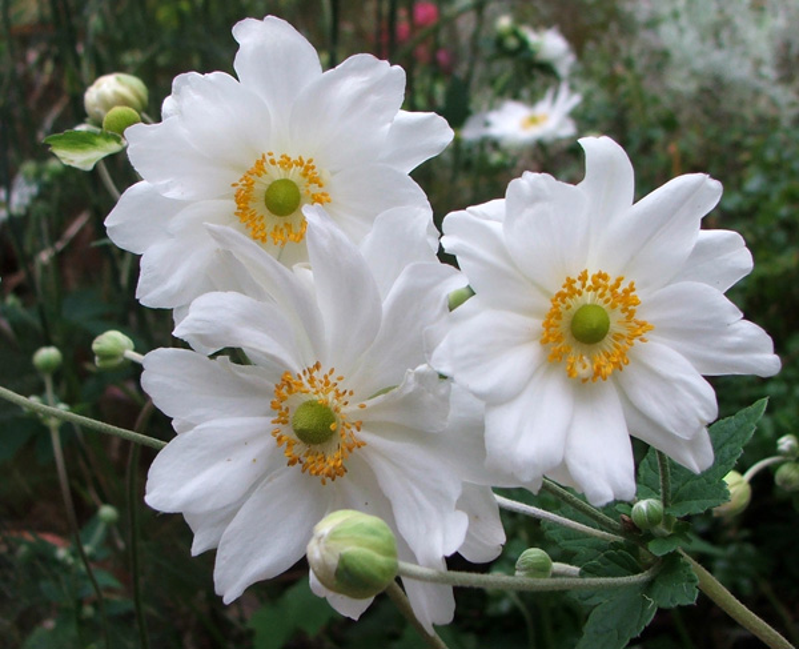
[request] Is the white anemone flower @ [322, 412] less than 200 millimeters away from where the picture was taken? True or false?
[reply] False.
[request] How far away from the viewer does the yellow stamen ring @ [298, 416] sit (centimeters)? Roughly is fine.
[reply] It's about 27 centimeters away.
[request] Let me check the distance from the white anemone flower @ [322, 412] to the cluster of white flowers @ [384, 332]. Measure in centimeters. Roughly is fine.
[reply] The distance is about 2 centimeters.
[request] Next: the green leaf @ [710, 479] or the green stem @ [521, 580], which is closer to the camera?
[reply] The green stem is closer.
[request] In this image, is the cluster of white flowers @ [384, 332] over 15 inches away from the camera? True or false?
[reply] False.
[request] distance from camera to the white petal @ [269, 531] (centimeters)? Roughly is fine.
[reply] It's 27 centimeters away.
